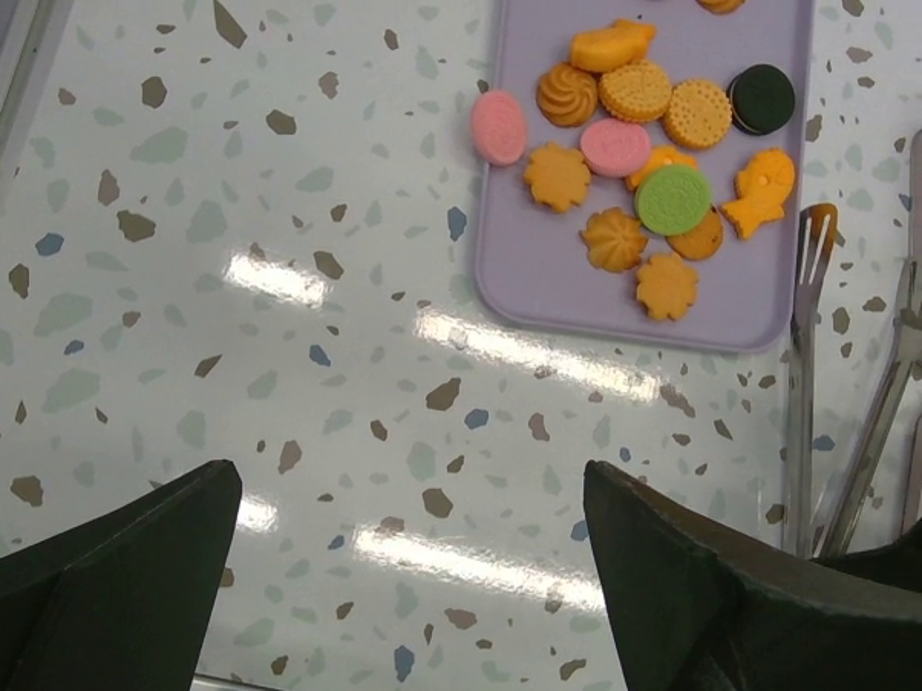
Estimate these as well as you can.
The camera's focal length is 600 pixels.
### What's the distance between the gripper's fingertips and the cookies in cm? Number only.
31.4

